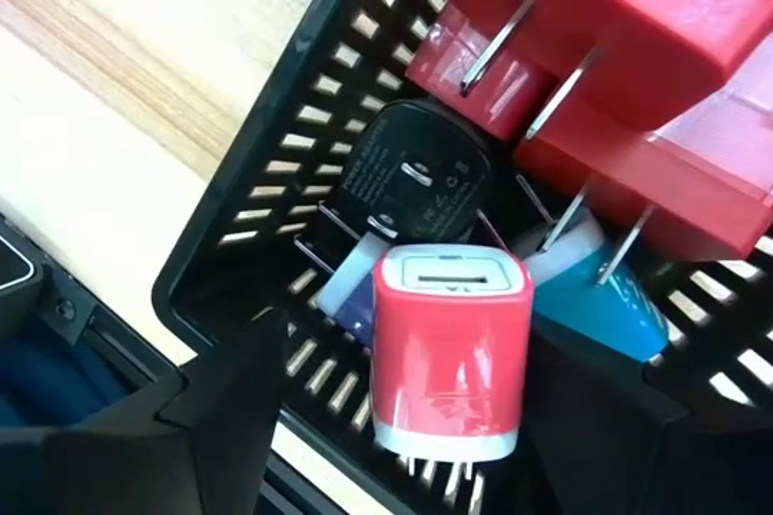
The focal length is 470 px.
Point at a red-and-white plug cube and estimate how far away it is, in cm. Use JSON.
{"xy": [453, 348], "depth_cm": 8.0}
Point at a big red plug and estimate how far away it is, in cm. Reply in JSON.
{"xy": [623, 99], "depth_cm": 8.0}
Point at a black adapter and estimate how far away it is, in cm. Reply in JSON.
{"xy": [417, 180], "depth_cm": 10.4}
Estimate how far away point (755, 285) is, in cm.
10.0
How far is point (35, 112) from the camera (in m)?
0.17
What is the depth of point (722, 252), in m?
0.09
